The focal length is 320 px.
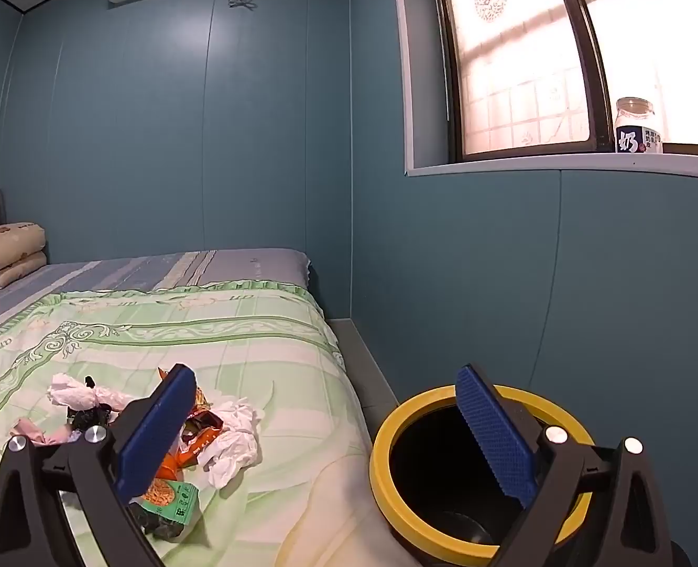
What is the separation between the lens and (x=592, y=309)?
375 mm

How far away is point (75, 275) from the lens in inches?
48.02

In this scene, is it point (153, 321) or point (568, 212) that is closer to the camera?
point (568, 212)

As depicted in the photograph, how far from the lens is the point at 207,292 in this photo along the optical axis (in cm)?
86.3

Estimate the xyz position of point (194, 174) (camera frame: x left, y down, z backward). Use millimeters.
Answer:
(874, -618, -1603)

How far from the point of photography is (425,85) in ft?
3.172

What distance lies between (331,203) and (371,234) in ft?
1.416

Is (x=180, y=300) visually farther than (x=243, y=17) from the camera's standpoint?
No

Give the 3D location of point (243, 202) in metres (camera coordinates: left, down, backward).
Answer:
(0.590, -0.457, -1.710)

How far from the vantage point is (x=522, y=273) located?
53.9cm

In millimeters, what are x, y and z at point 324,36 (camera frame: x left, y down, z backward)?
(120, -1487, -1518)

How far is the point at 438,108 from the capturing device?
3.279 feet

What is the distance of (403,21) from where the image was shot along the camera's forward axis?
2.892 ft

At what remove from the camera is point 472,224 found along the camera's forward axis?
693 mm

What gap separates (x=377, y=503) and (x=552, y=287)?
16.68 inches

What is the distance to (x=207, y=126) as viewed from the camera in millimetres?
1541

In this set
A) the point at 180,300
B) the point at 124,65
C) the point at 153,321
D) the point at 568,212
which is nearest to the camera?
the point at 568,212

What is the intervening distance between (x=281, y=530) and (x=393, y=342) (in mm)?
1067

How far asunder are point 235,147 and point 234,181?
195mm

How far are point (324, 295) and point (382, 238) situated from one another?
73.2 centimetres

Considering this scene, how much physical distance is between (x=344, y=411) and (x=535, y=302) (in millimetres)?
374

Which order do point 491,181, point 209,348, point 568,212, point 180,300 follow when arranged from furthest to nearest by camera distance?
point 180,300, point 491,181, point 209,348, point 568,212

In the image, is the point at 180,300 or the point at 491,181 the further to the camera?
the point at 180,300
